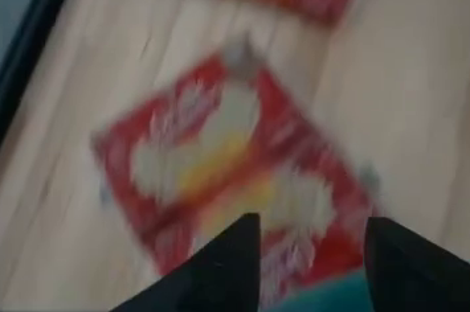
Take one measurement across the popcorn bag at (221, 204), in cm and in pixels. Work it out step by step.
Actual size ~ 14.9 cm
Edge pixels: (151, 254), (321, 135)
Size in the image = sqrt((321 - 151)**2 + (254 - 135)**2) = 208 px
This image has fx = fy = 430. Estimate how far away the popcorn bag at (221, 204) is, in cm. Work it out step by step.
Depth = focal length * actual size / size in the image = 430 * 14.9 / 208 = 30.8 cm
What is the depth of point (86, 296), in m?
0.322
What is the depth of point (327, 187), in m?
0.296
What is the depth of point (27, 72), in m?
0.396
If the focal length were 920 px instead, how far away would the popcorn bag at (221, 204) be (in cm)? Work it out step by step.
Depth = focal length * actual size / size in the image = 920 * 14.9 / 208 = 65.9 cm
